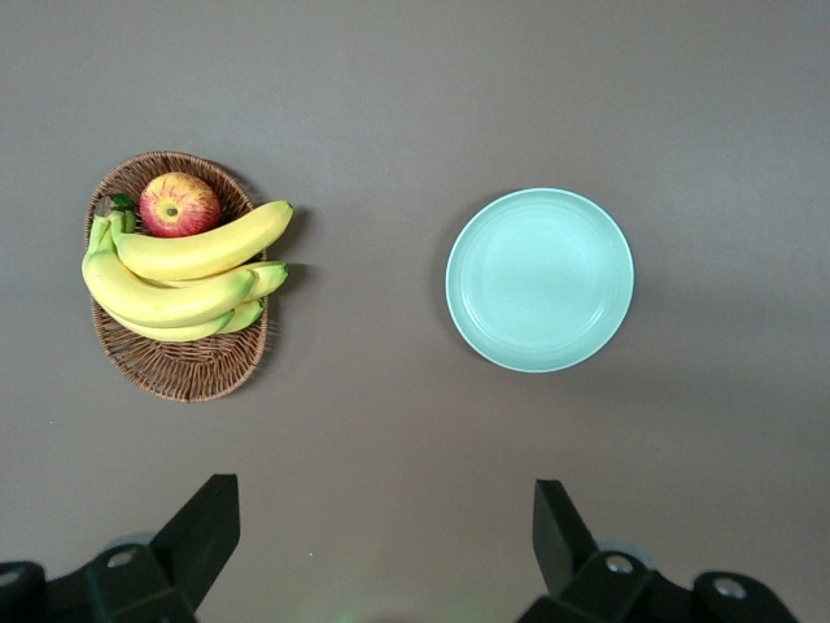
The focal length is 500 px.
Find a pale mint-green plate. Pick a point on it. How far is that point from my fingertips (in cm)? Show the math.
Where the fingertips would meet: at (387, 507), depth: about 16.4 cm
Pale mint-green plate: at (538, 279), depth: about 55.5 cm
Ahead = object depth - fingertip depth = 55.5 - 16.4 = 39.1 cm
Right of the fingertips: about 14.2 cm
Down from the fingertips: about -10.4 cm
Total distance = sqrt(ahead^2 + right^2 + down^2) = sqrt(39.1^2 + 14.2^2 + (-10.4)^2) = 42.9 cm
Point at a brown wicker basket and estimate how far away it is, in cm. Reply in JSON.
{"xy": [195, 370], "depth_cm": 59.5}
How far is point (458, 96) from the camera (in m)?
0.524
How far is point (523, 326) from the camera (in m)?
0.565
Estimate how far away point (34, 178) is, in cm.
57.0
